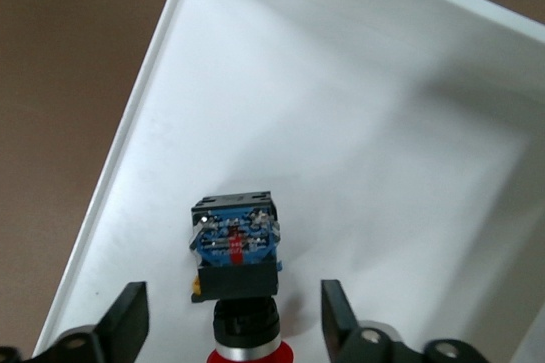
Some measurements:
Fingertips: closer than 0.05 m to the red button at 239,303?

yep

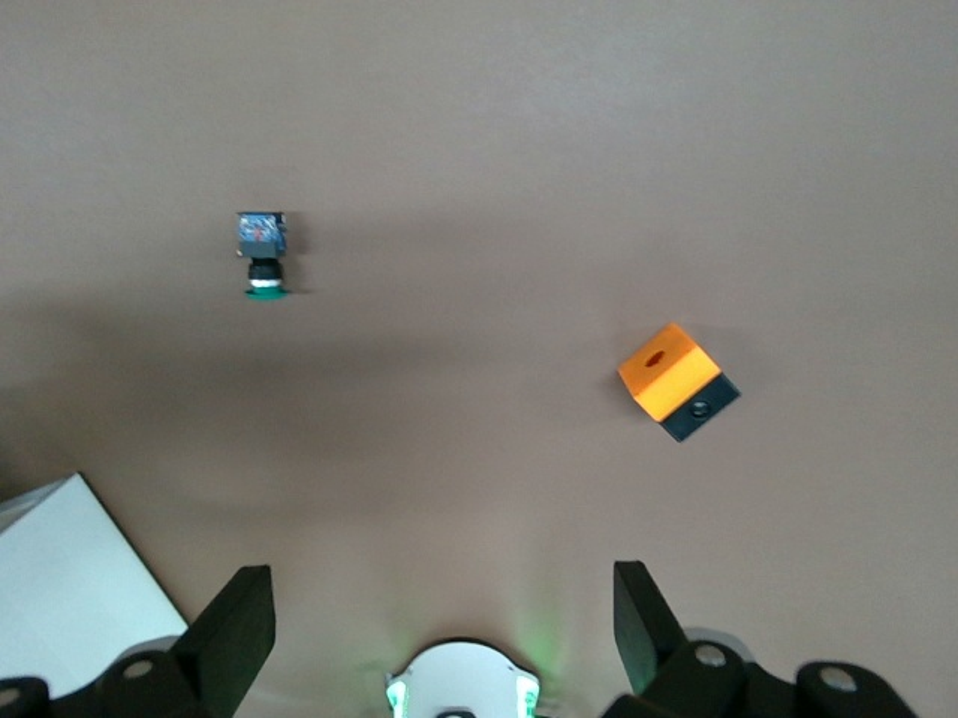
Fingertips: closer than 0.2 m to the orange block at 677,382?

nope

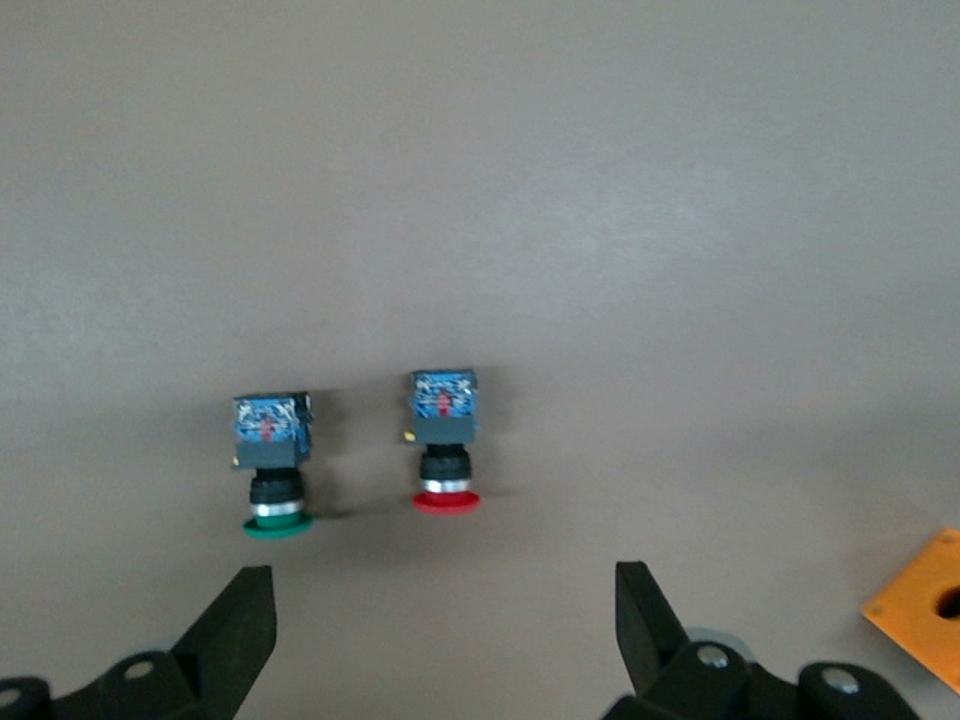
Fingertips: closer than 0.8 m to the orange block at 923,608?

yep

